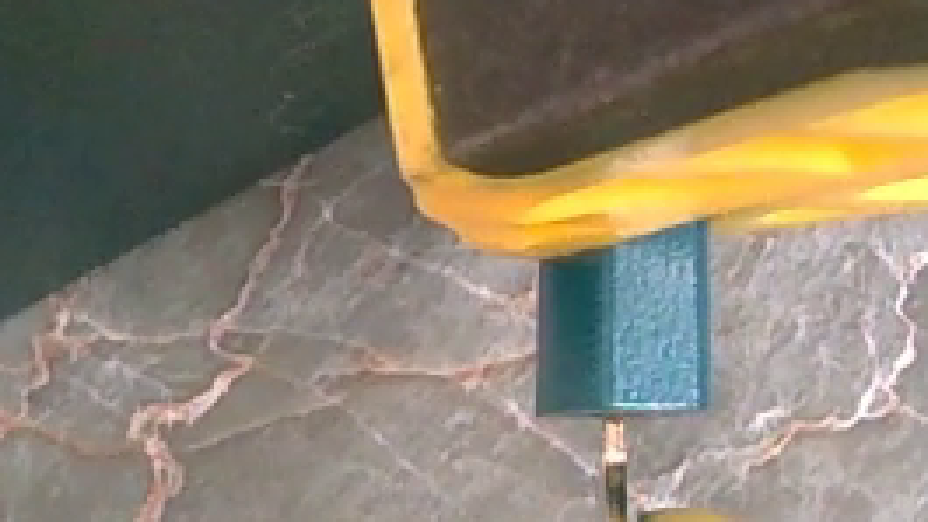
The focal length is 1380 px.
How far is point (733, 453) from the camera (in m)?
0.143
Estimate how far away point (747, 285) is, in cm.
15.0
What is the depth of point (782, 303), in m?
0.149
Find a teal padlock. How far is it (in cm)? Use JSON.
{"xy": [625, 324], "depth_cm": 8.8}
